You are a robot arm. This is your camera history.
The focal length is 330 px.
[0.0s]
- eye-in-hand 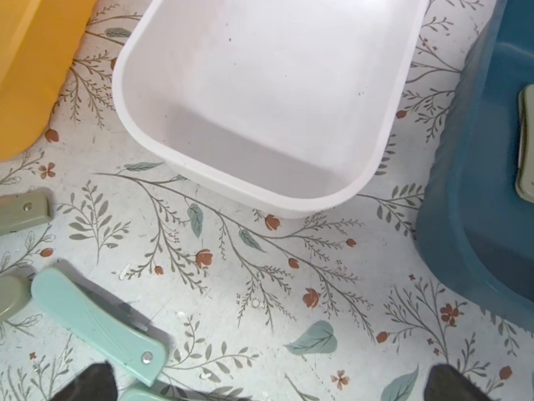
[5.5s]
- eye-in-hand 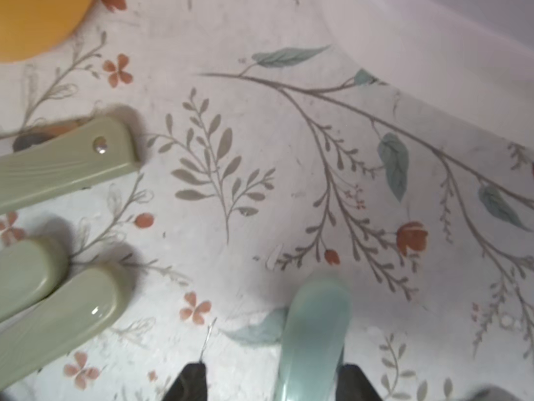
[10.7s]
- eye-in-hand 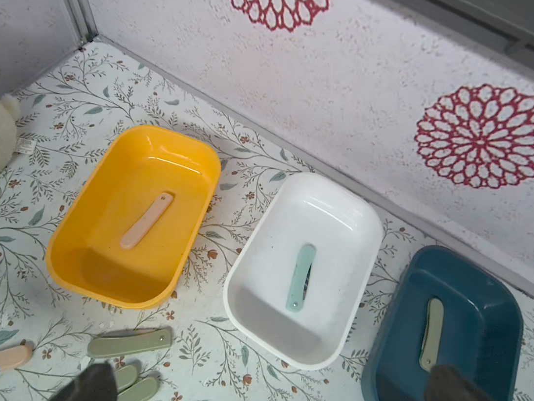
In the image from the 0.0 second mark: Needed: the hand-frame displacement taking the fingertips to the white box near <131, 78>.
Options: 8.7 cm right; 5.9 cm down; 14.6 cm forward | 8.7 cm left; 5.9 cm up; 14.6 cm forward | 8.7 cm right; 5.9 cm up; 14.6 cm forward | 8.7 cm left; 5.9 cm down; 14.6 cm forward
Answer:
8.7 cm left; 5.9 cm up; 14.6 cm forward
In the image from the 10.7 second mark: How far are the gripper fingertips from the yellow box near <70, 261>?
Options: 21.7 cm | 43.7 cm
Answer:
43.7 cm
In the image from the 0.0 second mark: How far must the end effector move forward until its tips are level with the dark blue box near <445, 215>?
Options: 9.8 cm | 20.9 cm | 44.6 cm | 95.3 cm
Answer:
9.8 cm
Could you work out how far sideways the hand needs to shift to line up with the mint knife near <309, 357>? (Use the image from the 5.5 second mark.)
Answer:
1.4 cm right
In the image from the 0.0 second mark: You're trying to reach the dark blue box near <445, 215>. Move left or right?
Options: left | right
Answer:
right
